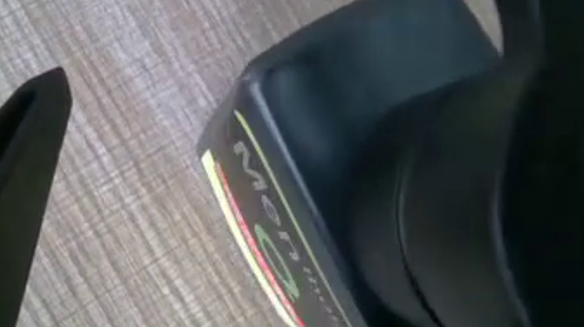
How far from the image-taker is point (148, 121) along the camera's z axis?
0.17 metres

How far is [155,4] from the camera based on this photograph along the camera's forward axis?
6.40 inches

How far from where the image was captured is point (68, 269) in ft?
0.54

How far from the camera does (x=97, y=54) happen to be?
16.1 centimetres

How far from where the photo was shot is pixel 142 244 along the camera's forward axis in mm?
168

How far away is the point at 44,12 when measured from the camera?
157 mm

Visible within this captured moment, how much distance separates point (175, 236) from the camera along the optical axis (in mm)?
169

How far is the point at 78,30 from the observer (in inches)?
6.27

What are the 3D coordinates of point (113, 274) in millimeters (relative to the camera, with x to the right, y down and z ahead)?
(-53, 32, 166)

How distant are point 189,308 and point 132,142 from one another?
0.172ft

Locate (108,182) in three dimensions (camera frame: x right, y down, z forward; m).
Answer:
(-0.055, 0.005, 0.165)

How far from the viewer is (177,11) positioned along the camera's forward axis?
16.4 cm

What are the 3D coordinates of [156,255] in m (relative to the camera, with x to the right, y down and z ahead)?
(-0.040, 0.027, 0.168)
